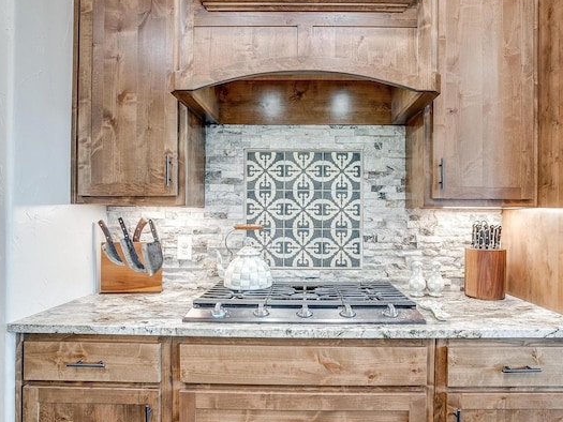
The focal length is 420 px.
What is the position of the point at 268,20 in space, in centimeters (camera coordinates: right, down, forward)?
(-5, -76, 170)

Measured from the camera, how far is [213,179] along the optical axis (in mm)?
2274

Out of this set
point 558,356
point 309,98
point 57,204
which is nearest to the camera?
point 558,356

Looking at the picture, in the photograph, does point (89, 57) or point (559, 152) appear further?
point (89, 57)

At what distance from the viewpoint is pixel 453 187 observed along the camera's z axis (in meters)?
1.78

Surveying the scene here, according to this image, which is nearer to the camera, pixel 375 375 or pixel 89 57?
pixel 375 375

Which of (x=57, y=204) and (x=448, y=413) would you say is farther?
(x=57, y=204)

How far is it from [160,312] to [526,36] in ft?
6.27

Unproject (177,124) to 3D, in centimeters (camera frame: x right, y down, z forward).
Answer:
(-46, -38, 190)

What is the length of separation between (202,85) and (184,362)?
104 centimetres

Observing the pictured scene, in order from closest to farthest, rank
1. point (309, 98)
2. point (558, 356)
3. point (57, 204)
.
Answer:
point (558, 356) → point (57, 204) → point (309, 98)

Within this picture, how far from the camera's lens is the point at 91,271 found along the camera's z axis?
2116mm

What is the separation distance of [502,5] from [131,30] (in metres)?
1.60

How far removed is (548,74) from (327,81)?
100 centimetres

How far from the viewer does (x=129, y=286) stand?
6.98 feet

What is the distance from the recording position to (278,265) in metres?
2.26

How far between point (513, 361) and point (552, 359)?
14cm

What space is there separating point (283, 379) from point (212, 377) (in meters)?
0.25

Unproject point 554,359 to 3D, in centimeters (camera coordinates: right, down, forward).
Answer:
(97, 53, 144)

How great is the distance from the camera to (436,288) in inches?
78.3

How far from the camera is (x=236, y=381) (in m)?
1.52

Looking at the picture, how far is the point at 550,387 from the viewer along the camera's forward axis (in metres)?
1.44

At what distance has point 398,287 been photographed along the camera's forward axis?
217 centimetres
